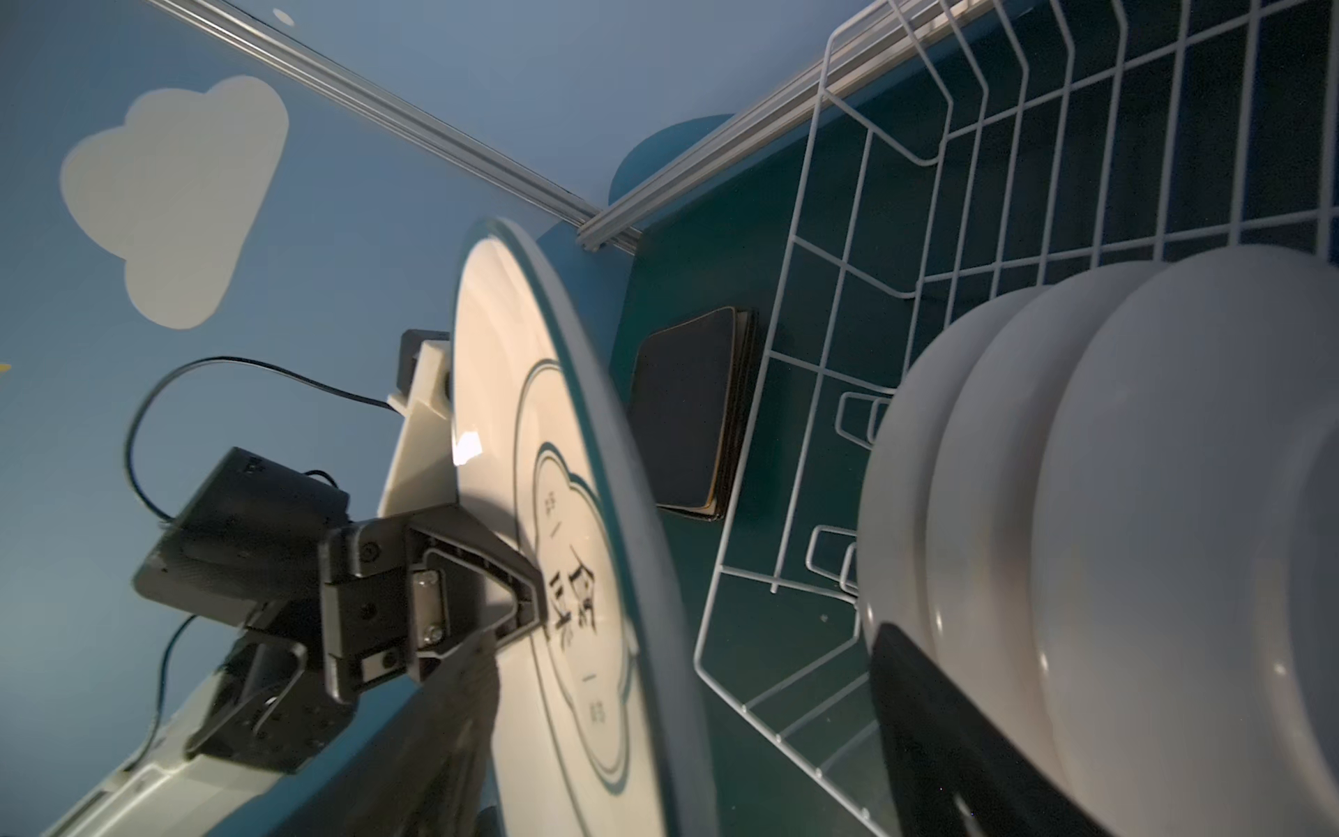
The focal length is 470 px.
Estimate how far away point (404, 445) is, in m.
0.207
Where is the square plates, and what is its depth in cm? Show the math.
Pixel: (689, 413)
Edge pixels: (665, 508), (708, 311)
Size in pixels = sqrt((708 - 665)^2 + (508 - 311)^2) = 202 px
True size ≈ 21.2 cm
Distance from the camera = focal length * true size / size in pixels = 470 * 21.2 / 202 = 49.3 cm
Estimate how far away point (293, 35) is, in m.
0.610
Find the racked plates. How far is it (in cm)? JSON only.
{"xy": [1086, 471], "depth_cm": 12.4}
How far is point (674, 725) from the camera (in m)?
0.071
